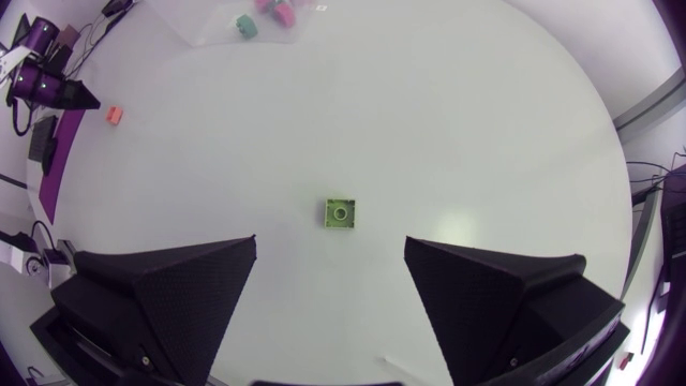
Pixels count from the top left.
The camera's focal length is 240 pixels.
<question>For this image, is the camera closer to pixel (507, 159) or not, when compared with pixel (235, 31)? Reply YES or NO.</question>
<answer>YES</answer>
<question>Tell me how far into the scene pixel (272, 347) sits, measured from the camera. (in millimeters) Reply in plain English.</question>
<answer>The camera is 239 millimeters from pixel (272, 347).</answer>
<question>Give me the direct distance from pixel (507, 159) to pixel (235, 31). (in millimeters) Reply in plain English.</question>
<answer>Looks like 457 millimeters.</answer>
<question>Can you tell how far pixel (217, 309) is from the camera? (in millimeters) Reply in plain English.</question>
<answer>I'd estimate 68 millimeters.</answer>
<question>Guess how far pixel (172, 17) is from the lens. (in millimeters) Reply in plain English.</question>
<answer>About 269 millimeters from the camera.</answer>
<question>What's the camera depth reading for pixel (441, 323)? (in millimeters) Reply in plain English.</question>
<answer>Looks like 70 millimeters.</answer>
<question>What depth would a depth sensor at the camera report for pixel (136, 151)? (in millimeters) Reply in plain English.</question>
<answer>It's 316 millimeters away.</answer>
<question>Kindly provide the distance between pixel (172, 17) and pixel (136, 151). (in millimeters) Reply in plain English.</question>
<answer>approx 236 millimeters</answer>
